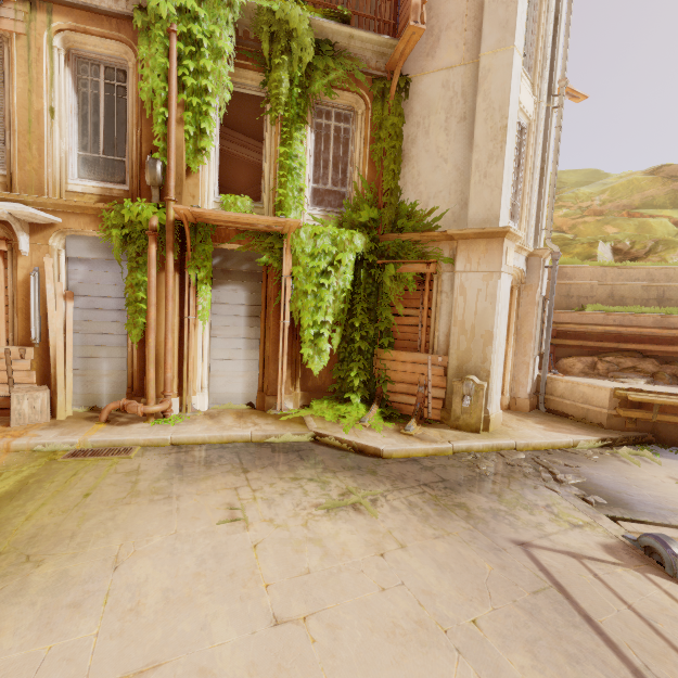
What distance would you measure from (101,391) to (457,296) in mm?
8469

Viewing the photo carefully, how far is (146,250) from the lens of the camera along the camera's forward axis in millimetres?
7475

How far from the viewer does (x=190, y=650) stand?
2698mm

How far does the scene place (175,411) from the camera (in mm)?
7868

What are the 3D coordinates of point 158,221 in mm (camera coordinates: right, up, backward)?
(-3839, 2493, -7380)

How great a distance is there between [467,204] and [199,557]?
8.38 m

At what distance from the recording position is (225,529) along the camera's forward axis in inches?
165

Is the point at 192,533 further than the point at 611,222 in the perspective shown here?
No

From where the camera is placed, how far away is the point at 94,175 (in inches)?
305

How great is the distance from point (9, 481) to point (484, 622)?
6.41 metres

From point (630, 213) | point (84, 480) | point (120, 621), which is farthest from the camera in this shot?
point (630, 213)

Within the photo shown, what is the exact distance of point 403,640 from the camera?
288cm

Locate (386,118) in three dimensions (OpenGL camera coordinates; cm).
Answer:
(118, 548, -866)

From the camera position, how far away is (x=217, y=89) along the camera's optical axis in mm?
7517

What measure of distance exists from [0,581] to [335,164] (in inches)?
565

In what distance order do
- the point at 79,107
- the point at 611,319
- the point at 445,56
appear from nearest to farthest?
the point at 79,107, the point at 445,56, the point at 611,319

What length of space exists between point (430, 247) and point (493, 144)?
2530 mm

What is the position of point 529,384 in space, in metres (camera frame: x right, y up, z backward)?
(5.38, -1.29, -9.81)

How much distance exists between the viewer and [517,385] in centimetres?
991

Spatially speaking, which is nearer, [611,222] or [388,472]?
[388,472]

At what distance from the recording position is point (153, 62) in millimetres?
7051

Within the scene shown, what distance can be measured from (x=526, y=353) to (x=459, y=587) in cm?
778
